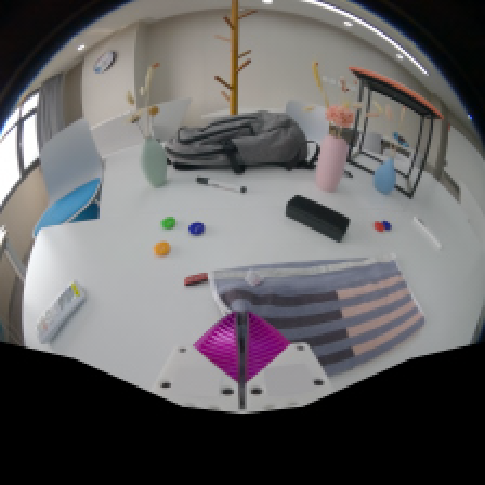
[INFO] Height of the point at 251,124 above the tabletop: 137 millimeters
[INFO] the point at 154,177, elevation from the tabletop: 36 millimeters
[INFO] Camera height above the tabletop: 236 millimeters
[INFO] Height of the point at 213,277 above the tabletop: 15 millimeters
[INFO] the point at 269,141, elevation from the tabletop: 95 millimeters
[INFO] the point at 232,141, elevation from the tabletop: 95 millimeters
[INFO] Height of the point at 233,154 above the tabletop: 63 millimeters
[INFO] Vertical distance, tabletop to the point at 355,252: 0 millimeters
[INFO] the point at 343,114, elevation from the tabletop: 226 millimeters
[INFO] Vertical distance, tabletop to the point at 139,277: 0 millimeters
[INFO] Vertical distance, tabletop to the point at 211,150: 72 millimeters
